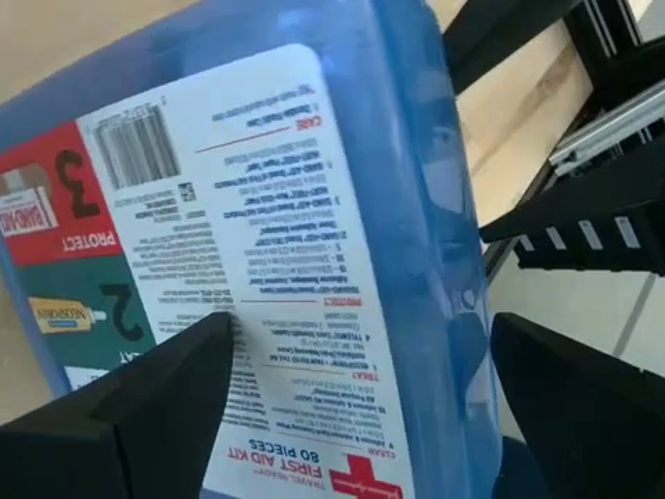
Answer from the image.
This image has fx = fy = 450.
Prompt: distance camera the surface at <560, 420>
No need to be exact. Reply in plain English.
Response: From the viewpoint of this photo, the surface at <560, 420> is 8 centimetres away.

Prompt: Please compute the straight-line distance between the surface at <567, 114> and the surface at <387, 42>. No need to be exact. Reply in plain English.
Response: The segment joining the surface at <567, 114> and the surface at <387, 42> has a length of 47 centimetres.

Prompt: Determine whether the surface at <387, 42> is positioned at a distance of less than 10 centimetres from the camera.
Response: Yes.

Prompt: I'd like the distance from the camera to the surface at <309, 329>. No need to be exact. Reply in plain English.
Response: From where the picture was taken, the surface at <309, 329> is about 10 centimetres away.

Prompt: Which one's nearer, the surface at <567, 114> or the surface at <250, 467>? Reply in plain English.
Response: Looking at the surface at <567, 114> and the surface at <250, 467>, what sits nearer the lens is the surface at <250, 467>.

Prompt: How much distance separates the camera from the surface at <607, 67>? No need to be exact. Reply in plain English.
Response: The camera sees the surface at <607, 67> at a depth of 45 centimetres.

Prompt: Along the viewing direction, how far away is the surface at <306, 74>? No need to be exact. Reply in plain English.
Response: The surface at <306, 74> appears at a camera distance of 9 centimetres.

